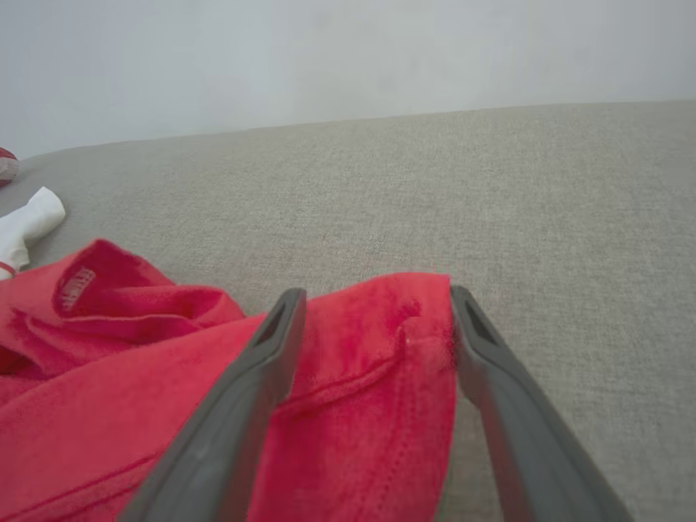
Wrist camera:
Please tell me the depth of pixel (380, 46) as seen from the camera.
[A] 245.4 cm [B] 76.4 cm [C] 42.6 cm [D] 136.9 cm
[C]
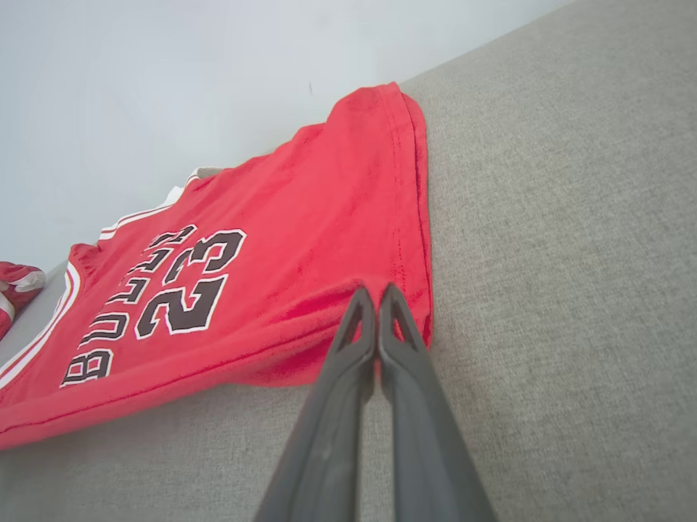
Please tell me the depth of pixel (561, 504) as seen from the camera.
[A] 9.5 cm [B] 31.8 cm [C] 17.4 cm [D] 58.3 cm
[A]
